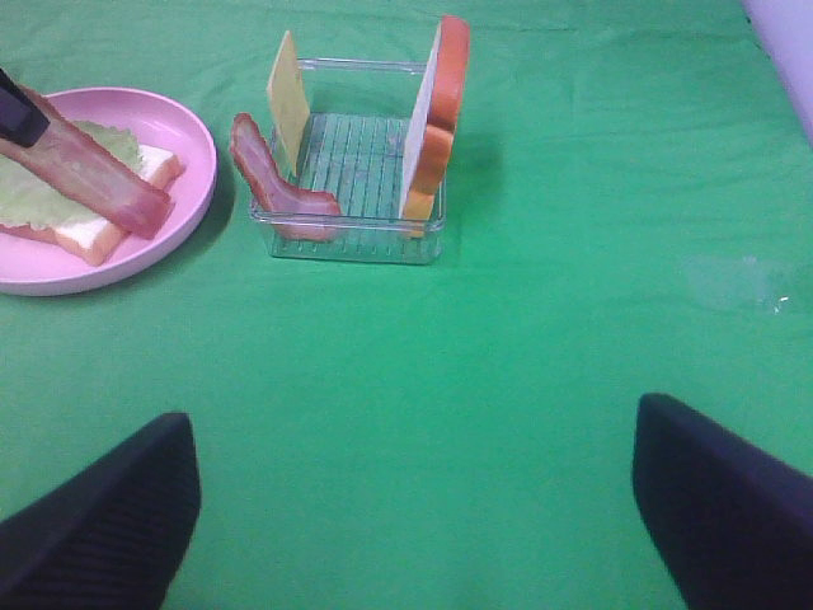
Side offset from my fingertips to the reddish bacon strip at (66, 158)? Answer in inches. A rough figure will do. 9 in to the left
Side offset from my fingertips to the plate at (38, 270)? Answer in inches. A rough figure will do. 10 in to the left
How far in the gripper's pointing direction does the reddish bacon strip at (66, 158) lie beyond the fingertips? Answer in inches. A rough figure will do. 13 in
